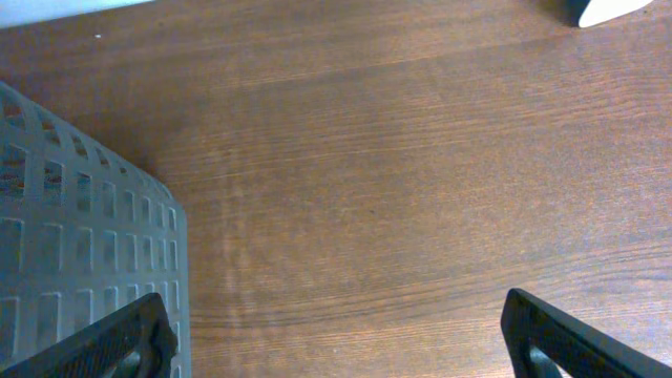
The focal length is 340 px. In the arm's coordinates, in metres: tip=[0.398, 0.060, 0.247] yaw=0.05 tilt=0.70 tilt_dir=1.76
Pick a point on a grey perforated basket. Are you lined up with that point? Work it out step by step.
Grey perforated basket: pixel (95, 219)
Where the gripper would land, going straight down: (366, 283)
Offset right in the image ~ -0.168 m
Offset up in the image ~ 0.041 m
Image right, in the arm's axes = (cos(yaw), sin(yaw)) = (cos(0.05), sin(0.05)) = (0.999, 0.050)
Image up, in the arm's axes = (-sin(yaw), cos(yaw)) = (-0.050, 0.999)
Move = offset right * image right + offset up * image up = -0.168 * (0.999, 0.050) + 0.041 * (-0.050, 0.999) = (-0.170, 0.033) m
New position = tip + move = (0.398, 0.060) + (-0.170, 0.033) = (0.228, 0.093) m
Length of the move = sqrt((-0.170)**2 + 0.033**2) = 0.173 m
Lined up (within 0.02 m)? 0.173 >= 0.02, so no
